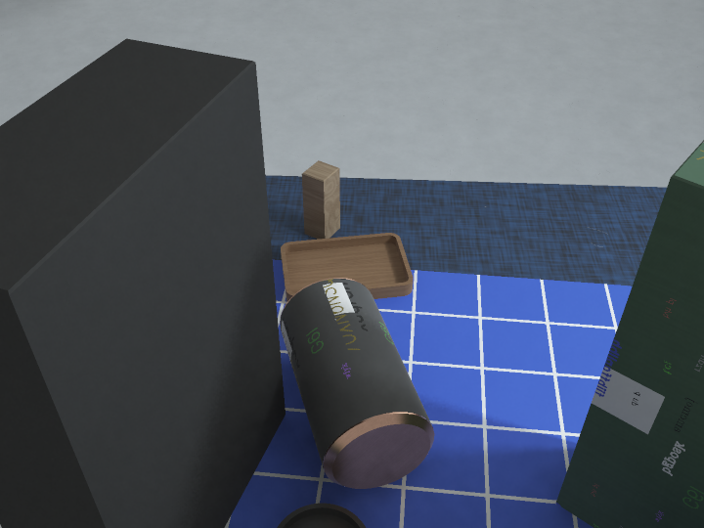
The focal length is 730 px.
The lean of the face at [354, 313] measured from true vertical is 75°.
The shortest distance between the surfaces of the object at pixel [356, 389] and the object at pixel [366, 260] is 0.037 m.
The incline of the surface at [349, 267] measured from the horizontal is 0°.
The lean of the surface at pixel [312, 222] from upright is 0°.
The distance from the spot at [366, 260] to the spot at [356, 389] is 0.193 m.
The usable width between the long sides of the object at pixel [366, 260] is 0.058 m.
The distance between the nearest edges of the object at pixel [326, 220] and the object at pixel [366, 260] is 0.009 m.
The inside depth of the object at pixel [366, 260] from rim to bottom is 0.008 m.
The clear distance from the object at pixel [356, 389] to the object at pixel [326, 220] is 0.110 m.
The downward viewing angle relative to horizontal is 41°.
